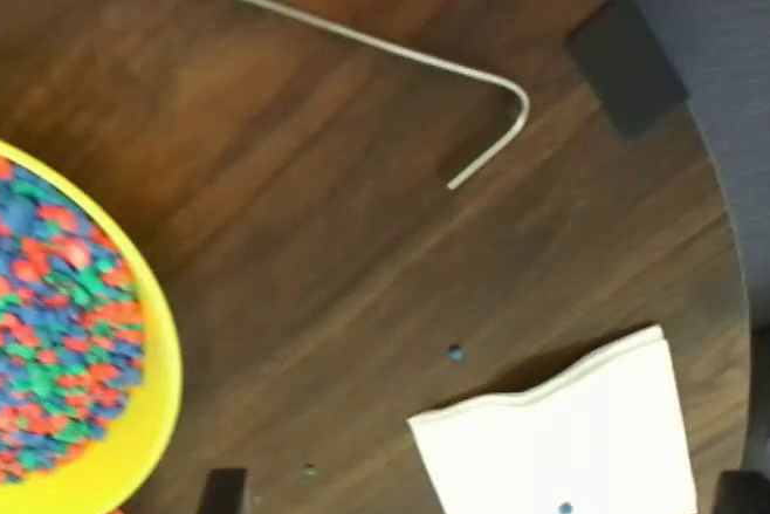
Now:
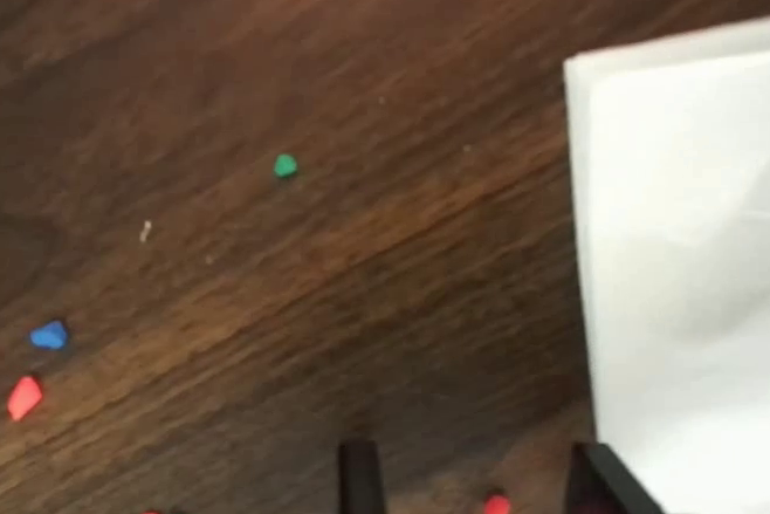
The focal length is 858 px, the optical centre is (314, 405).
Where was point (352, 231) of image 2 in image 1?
[340, 483]
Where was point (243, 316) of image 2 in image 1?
out of view
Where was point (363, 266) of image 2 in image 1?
[346, 492]
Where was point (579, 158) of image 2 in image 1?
[421, 445]
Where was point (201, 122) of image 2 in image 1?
[273, 464]
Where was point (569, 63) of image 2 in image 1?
[409, 419]
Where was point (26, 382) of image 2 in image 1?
out of view
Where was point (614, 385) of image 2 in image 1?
[454, 508]
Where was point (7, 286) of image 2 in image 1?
out of view
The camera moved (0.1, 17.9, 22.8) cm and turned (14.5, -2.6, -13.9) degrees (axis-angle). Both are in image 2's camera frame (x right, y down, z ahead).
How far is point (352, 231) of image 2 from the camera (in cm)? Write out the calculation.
Match in image 1: (340, 483)
Lens distortion: small
Without the rotation = (340, 483) rotated by (-14.5, 2.6, 13.9) degrees = (333, 720)
Disparity in y = 720 - 231 = 489 px
Pixels from centre = 720 - 405 = 315 px
Depth = (focal length × move down - pixels from centre × move ahead) / disparity = (858 × 17.9 - 315 × 22.8) / 489 = (15358.2 - 7182) / 489 = 8176.2 / 489 = 16.7 cm
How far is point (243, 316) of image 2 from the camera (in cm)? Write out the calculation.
Match in image 1: out of view, so can't triangulate
Depth by eye ≈ 17.6 cm
